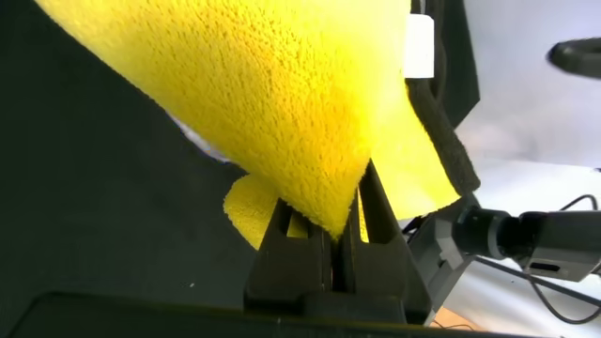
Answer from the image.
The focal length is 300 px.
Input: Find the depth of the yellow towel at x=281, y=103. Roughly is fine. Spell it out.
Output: nine centimetres
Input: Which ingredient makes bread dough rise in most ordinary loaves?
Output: Yeast
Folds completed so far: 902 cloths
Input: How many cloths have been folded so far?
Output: 902 cloths
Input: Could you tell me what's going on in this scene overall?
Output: A dark gripper at the bottom of the view is pinching a bright yellow cloth over a black surface. Off to the right there is some dark and grey equipment with cables against a pale background.
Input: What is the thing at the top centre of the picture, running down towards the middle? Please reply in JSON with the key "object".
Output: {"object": "yellow towel"}
